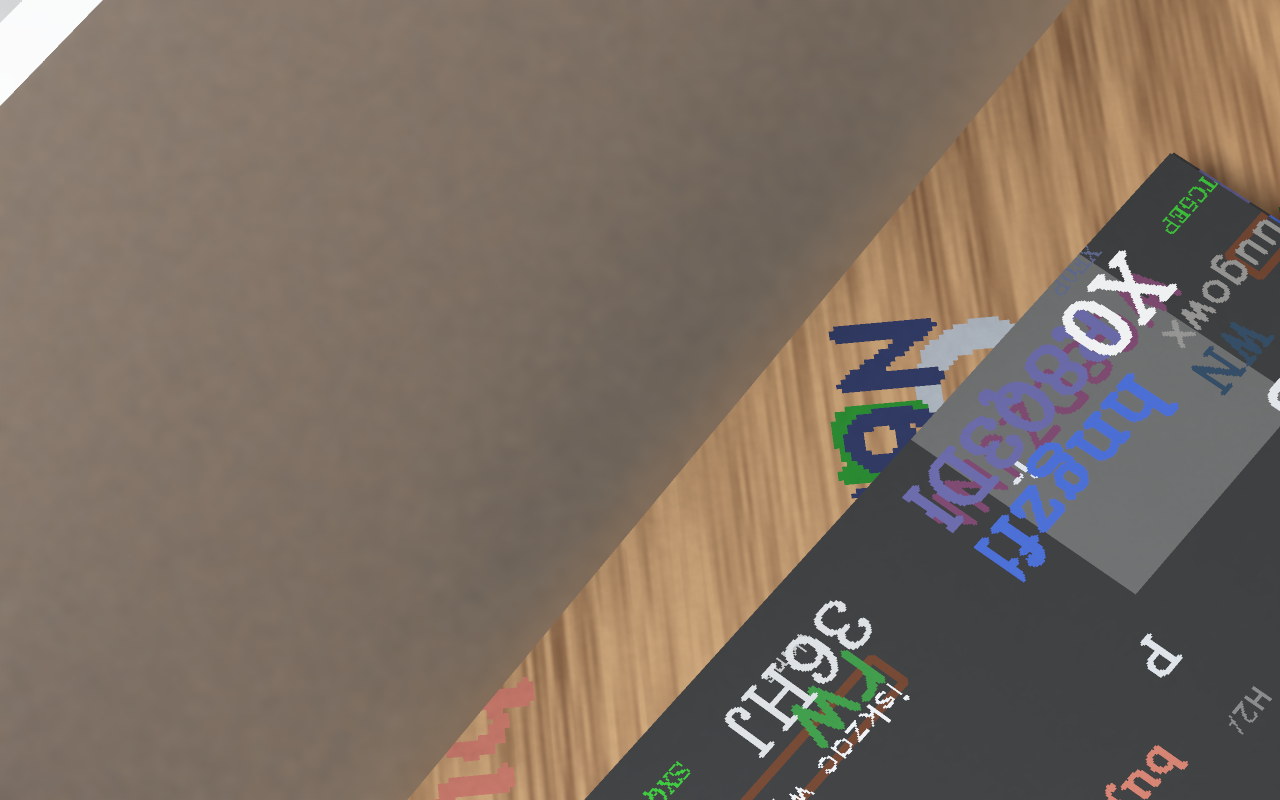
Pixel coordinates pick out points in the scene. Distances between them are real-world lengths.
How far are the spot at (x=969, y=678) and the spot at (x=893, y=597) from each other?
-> 1.6 cm.
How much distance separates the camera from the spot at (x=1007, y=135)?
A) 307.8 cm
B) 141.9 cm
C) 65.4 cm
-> C)
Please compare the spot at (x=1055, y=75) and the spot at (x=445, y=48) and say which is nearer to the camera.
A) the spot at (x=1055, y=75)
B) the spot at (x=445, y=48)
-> B)
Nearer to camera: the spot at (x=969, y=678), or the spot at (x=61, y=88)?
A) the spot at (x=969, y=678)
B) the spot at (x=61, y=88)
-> B)
